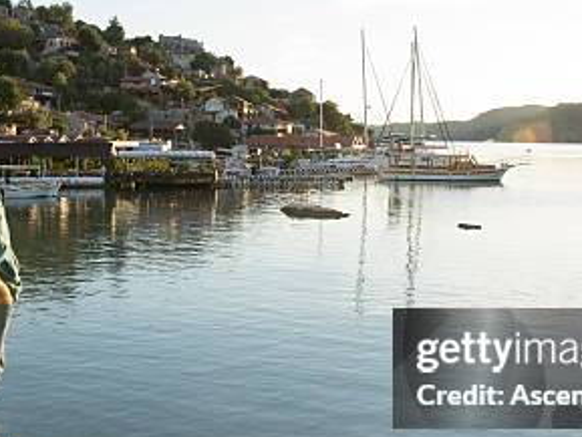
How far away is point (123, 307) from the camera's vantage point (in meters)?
30.4

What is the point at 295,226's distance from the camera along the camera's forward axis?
60536 millimetres

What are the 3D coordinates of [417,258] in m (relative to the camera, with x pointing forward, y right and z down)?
(46.23, 6.61, 2.11)

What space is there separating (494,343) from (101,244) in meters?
28.0

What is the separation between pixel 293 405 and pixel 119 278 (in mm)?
19642

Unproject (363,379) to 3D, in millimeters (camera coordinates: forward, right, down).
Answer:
(21166, 1733, 3860)

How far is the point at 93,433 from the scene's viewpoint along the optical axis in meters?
16.4

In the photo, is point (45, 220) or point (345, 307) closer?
point (345, 307)

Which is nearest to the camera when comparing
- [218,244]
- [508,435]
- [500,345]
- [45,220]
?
[508,435]

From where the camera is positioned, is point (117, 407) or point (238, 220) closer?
point (117, 407)

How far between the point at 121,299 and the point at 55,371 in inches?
423

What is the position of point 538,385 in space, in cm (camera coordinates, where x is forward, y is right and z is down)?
(2146, 599, 405)

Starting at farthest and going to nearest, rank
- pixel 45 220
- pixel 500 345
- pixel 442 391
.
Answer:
1. pixel 45 220
2. pixel 500 345
3. pixel 442 391

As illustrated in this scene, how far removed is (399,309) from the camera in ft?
103

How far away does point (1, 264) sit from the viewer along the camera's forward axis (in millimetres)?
5933

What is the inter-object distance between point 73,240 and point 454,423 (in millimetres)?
36955

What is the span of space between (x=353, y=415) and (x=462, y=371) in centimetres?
619

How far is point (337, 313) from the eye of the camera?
99.2 feet

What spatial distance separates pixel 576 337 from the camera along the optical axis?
27.9 meters

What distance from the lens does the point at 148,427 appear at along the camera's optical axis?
16743 millimetres

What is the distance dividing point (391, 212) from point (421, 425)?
57542mm

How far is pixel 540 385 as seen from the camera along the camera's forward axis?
21.4 meters

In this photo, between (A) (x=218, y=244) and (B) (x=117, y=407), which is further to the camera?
(A) (x=218, y=244)
